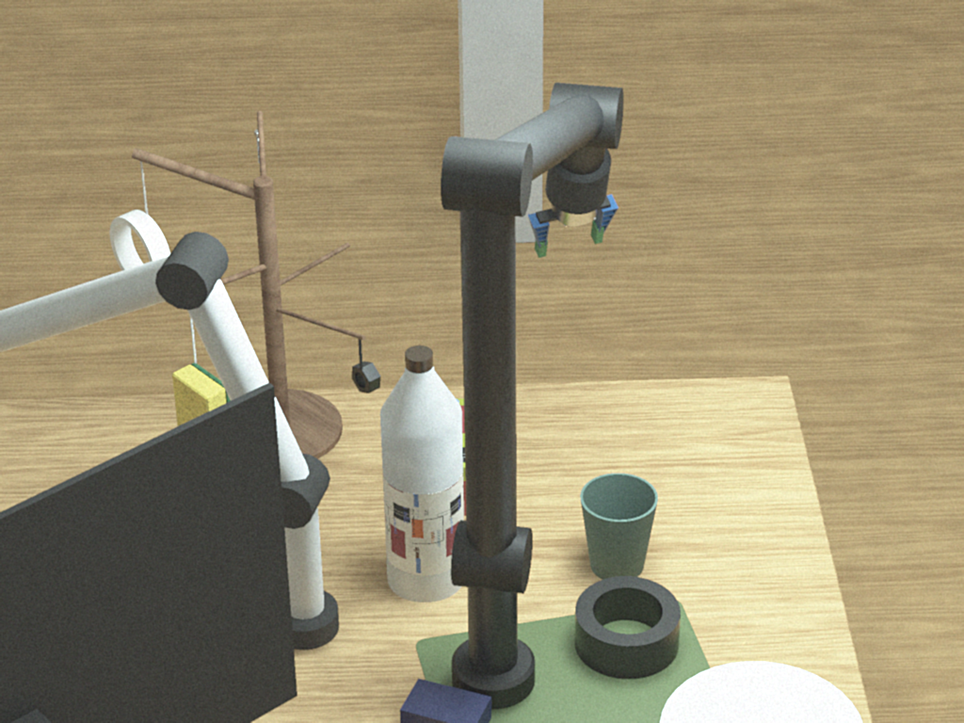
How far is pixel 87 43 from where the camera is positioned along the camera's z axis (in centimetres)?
520.8

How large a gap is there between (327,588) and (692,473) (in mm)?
473

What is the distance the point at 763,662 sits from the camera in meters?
2.554

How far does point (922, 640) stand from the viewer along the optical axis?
3608mm

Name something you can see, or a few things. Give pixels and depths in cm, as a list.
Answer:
- cup [618,522]: 262.9 cm

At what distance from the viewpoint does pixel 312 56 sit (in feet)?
16.886

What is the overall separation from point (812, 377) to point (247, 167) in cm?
128.0

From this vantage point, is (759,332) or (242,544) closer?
(242,544)

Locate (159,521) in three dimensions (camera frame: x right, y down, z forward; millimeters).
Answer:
(-289, 143, 2137)

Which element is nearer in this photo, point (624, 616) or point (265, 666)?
point (265, 666)

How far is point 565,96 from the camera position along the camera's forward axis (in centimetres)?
259.8

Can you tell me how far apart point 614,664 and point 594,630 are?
4.2cm

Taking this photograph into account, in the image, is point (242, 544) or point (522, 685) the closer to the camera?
point (242, 544)

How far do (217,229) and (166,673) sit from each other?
2420 millimetres

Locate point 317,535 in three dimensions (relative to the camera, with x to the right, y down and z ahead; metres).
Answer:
(-0.176, 0.186, 2.548)

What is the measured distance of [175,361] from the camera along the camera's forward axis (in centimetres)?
422.6

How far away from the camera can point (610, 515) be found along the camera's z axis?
2.720 metres

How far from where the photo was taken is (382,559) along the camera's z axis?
2733 mm
